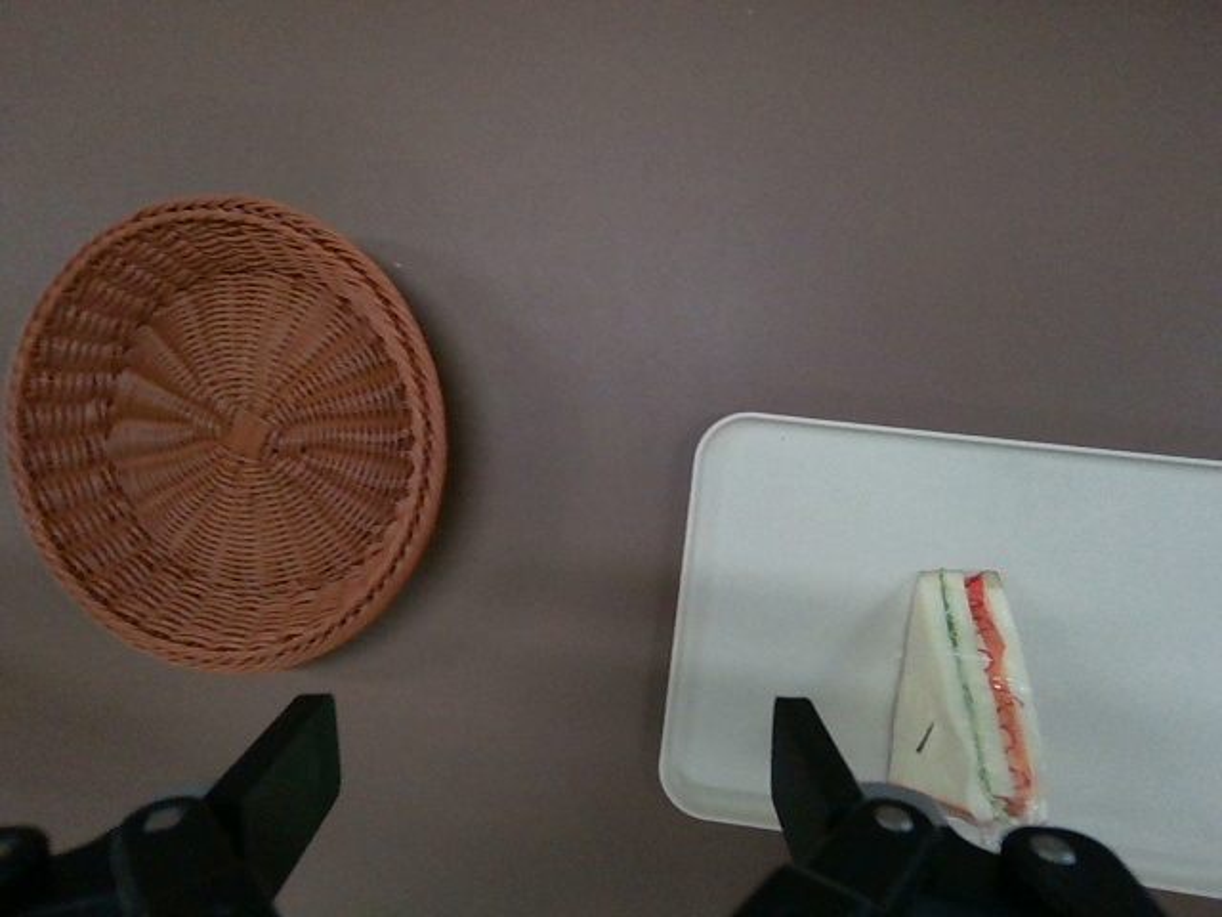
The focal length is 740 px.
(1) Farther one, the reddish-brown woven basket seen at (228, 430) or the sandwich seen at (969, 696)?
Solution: the reddish-brown woven basket
